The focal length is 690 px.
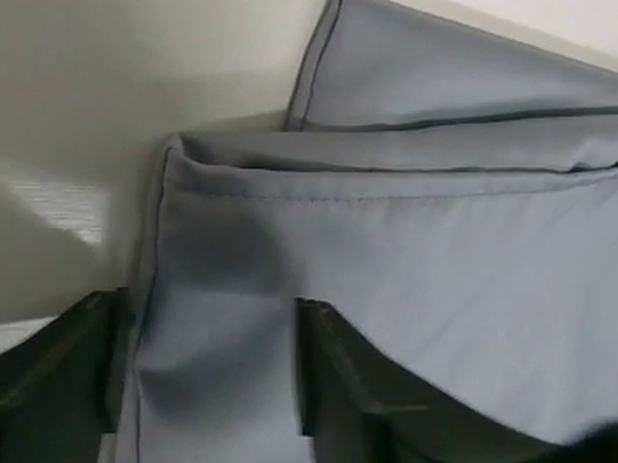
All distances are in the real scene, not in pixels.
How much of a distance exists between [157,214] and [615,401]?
330 mm

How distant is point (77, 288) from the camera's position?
14.0 centimetres

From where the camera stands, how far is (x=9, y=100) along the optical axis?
0.366ft

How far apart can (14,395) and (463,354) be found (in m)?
0.180

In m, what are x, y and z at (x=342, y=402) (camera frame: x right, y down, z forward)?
(0.004, 0.023, 0.093)

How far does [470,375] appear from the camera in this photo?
25.3 centimetres

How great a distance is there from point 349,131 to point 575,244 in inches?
5.03

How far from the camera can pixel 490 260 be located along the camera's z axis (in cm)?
21.8

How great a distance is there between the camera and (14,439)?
0.081 m

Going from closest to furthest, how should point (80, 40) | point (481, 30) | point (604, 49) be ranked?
1. point (80, 40)
2. point (481, 30)
3. point (604, 49)

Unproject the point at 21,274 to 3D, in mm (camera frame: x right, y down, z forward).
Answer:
(-57, 8, 130)

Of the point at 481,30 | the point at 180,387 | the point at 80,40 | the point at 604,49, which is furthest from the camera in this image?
the point at 604,49

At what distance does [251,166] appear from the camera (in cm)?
14.3

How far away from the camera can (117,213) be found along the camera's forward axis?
0.136 m

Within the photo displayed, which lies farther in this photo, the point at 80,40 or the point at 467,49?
the point at 467,49

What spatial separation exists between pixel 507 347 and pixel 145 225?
0.166 metres

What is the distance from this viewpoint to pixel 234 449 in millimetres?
181

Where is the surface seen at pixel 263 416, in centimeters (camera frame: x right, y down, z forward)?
(-1.2, 4.9, 18.2)

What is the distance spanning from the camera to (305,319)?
145 mm

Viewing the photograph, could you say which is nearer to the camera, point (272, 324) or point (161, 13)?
point (161, 13)

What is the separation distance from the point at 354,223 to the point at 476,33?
2.30 inches

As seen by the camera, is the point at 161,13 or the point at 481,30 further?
the point at 481,30
